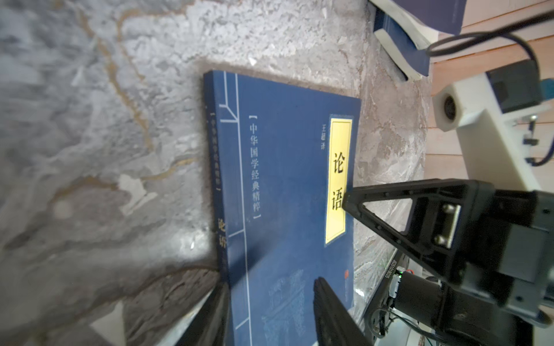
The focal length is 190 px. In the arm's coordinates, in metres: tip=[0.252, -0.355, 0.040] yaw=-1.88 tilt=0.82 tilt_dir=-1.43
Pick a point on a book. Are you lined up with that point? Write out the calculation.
Book: at (283, 130)
Spot straight below the gripper: (257, 275)
Offset right in the picture ≈ 0.020 m
Offset up in the picture ≈ 0.072 m
Picture right, in the arm's axes = (cos(yaw), sin(yaw)) = (cos(-1.88), sin(-1.88)) = (-0.304, -0.953)
Picture up, in the arm's axes = (-sin(yaw), cos(yaw)) = (0.953, -0.304)
Move = offset right * picture right + offset up * picture up = 0.020 * (-0.304, -0.953) + 0.072 * (0.953, -0.304) = (0.063, -0.041) m
New position = tip + move = (0.252, -0.355) + (0.063, -0.041) = (0.315, -0.396) m
Length of the move = sqrt(0.063^2 + (-0.041)^2) = 0.075 m
Lined up (within 0.02 m)? 0.075 >= 0.02, so no
